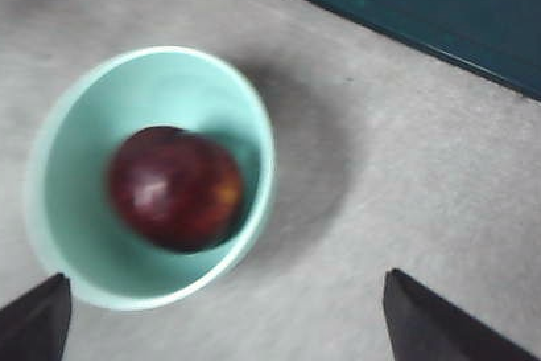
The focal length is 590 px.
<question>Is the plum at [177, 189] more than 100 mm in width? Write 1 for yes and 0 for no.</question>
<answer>0</answer>
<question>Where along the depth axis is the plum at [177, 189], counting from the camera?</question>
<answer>I'd estimate 10.2 in.</answer>
